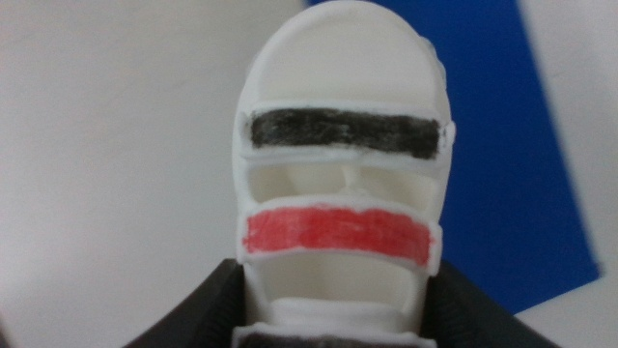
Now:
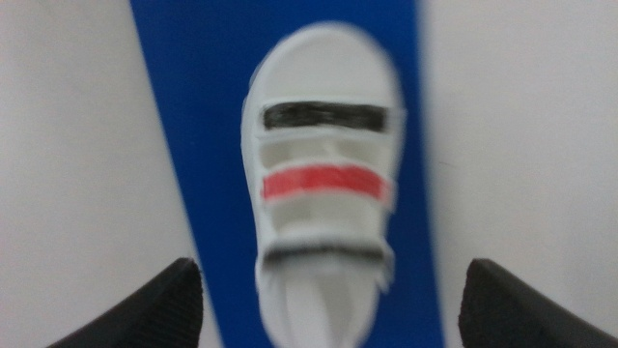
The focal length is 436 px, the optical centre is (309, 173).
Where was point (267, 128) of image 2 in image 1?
moved
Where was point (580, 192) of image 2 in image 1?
out of view
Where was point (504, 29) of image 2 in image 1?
out of view
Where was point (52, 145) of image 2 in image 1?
hidden
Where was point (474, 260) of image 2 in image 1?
on the gripper
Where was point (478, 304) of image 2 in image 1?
on the gripper
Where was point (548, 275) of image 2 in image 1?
out of view
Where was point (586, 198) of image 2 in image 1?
out of view
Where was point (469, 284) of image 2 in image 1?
on the gripper
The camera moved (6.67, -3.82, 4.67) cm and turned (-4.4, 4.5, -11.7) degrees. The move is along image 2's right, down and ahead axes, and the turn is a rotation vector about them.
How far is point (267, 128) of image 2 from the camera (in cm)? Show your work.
Match in image 1: it moved, so can't triangulate
Estimated depth ≈ 16.2 cm
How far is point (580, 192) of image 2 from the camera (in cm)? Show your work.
Match in image 1: out of view, so can't triangulate
Estimated depth ≈ 18.9 cm
